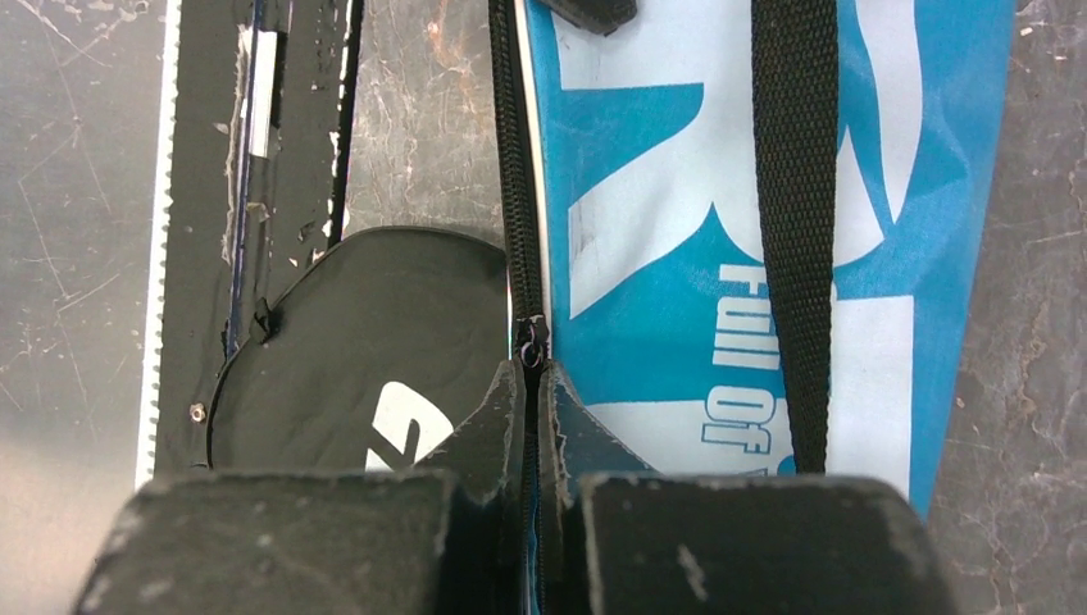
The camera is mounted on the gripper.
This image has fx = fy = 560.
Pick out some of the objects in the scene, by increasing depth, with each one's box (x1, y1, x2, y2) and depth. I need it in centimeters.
- black plastic strip: [751, 0, 838, 473]; 13.7 cm
- blue and white bag: [527, 0, 1011, 514]; 15.5 cm
- black pouch: [192, 228, 509, 470]; 26.5 cm
- black plastic strip: [265, 0, 363, 297]; 30.7 cm
- black plastic strip: [155, 3, 238, 474]; 32.7 cm

